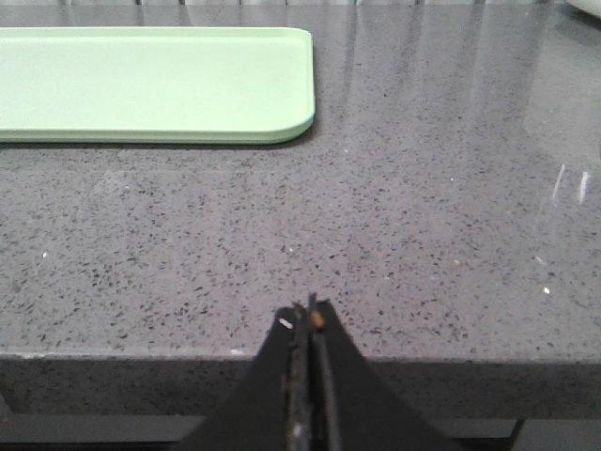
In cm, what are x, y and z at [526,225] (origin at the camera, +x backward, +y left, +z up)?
(-23.7, -11.6, -0.6)

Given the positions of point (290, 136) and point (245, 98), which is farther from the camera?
point (245, 98)

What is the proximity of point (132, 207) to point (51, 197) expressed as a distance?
5.0cm

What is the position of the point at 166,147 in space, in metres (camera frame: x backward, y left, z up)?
(-0.310, 0.088, 0.045)

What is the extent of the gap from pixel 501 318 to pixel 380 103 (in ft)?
0.748

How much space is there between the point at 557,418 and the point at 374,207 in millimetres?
124

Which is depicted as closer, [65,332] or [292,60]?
[65,332]

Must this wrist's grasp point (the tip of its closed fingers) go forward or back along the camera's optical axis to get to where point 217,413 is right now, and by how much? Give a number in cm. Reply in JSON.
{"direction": "back", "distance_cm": 4.6}

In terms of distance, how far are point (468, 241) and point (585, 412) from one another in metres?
0.083

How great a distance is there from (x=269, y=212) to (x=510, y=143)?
6.99 inches

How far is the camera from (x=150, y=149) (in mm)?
309

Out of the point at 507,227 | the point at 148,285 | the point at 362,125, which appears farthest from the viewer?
the point at 362,125

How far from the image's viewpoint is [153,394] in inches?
7.05

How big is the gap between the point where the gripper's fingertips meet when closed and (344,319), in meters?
0.072

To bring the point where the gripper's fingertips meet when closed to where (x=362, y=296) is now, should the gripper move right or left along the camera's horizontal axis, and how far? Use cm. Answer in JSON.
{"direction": "right", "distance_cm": 2.5}

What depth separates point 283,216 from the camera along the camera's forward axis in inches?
9.64

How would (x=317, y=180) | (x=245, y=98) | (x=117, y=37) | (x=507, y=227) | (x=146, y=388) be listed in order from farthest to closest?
(x=117, y=37) → (x=245, y=98) → (x=317, y=180) → (x=507, y=227) → (x=146, y=388)

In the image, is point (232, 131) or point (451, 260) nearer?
point (451, 260)

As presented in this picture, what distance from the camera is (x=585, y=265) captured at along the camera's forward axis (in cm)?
21.2

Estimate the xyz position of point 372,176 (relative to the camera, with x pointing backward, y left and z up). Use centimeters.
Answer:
(-27.8, -4.5, 2.3)

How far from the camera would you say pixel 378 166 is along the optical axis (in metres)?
0.288

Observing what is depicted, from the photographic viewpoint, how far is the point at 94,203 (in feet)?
0.842

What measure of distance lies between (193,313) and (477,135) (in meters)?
0.234

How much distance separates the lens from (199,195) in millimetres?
262

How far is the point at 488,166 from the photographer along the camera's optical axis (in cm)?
28.7

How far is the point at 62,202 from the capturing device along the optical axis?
25.8cm

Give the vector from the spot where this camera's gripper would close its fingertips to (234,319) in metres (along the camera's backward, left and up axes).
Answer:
(-0.070, 0.029, -0.010)
